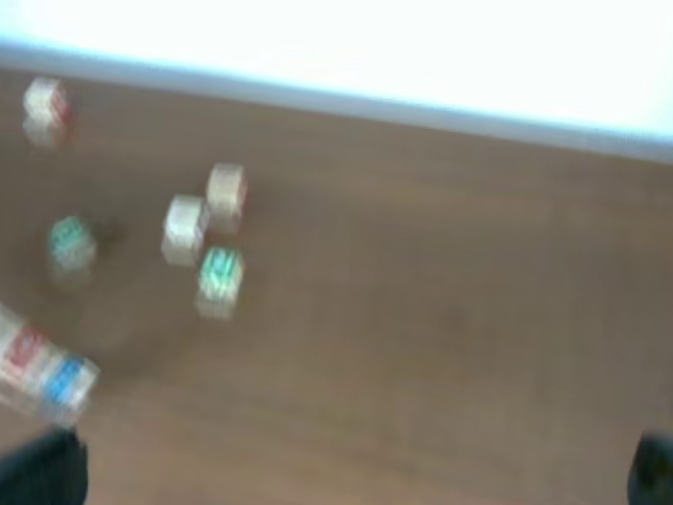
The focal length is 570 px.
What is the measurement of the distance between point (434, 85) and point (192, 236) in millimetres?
315

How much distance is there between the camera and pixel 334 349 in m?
0.513

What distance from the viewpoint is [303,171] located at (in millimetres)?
621

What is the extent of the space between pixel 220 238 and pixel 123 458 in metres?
0.220

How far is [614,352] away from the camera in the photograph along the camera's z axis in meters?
0.501

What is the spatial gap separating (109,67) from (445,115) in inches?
16.54

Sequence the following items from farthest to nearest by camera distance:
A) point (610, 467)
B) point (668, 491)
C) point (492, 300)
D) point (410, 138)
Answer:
point (410, 138), point (492, 300), point (610, 467), point (668, 491)

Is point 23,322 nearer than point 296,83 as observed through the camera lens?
Yes

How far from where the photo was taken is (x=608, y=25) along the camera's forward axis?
52.8 cm

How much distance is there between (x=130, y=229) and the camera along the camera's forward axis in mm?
590

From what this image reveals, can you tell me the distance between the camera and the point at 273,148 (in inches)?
25.18

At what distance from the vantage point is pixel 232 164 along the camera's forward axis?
0.629m

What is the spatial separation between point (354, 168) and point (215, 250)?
0.181 metres

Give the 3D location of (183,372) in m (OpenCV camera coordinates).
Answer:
(-0.134, 0.105, 0.508)

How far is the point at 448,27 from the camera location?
57.2cm

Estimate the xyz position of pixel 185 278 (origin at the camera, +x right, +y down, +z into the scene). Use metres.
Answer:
(-0.145, 0.025, 0.556)

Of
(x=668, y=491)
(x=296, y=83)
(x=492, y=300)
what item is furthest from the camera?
(x=296, y=83)

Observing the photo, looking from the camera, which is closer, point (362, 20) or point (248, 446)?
point (248, 446)

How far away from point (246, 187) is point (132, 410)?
0.250m

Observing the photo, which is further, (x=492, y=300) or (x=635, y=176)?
(x=635, y=176)

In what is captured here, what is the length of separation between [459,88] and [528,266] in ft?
0.724

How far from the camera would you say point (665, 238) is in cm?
56.1

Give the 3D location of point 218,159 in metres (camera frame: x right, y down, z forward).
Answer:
(-0.129, -0.103, 0.634)
